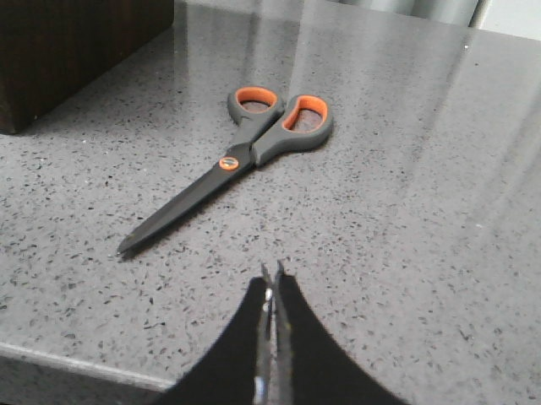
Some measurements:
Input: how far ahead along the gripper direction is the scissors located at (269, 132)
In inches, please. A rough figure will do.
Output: 6
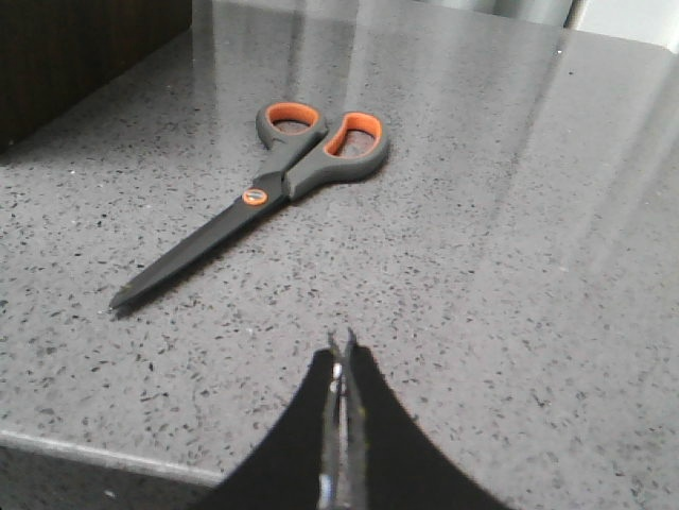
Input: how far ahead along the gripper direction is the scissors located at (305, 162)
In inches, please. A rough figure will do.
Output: 6
